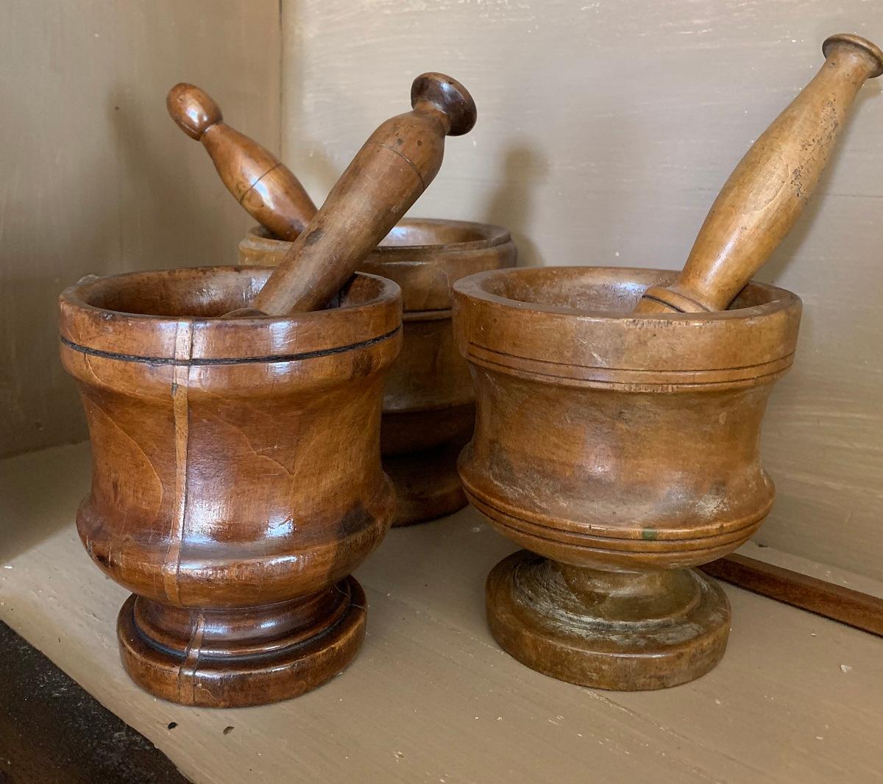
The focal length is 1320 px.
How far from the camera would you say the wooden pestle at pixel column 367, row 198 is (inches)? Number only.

18.3

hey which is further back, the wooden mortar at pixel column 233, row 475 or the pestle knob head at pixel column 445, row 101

pestle knob head

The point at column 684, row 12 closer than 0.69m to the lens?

Yes

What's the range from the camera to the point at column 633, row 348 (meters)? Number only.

0.411

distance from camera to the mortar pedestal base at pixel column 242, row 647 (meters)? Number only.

0.438

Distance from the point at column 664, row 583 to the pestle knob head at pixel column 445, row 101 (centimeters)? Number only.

19.5

